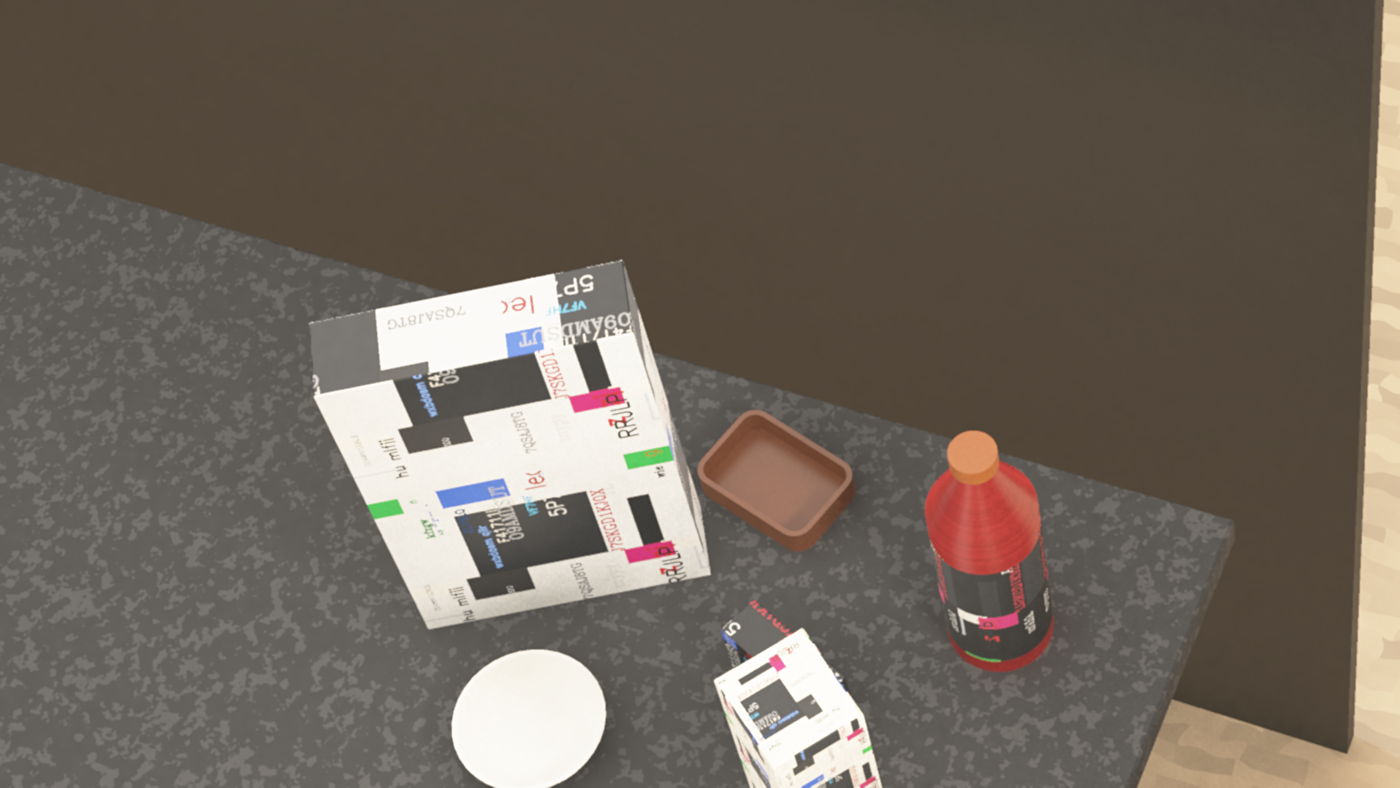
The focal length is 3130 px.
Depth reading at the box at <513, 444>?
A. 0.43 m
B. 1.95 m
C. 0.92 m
B. 1.95 m
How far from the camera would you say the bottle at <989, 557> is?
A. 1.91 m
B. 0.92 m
A. 1.91 m
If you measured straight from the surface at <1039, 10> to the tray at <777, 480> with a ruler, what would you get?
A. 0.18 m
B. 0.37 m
B. 0.37 m
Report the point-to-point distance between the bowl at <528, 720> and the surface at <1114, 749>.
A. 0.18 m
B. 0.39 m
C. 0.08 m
B. 0.39 m
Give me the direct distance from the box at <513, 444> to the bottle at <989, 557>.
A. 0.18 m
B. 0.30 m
B. 0.30 m
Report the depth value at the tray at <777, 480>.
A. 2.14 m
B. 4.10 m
A. 2.14 m
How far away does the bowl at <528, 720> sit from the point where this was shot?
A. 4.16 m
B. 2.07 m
B. 2.07 m
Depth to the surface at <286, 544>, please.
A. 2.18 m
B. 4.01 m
A. 2.18 m
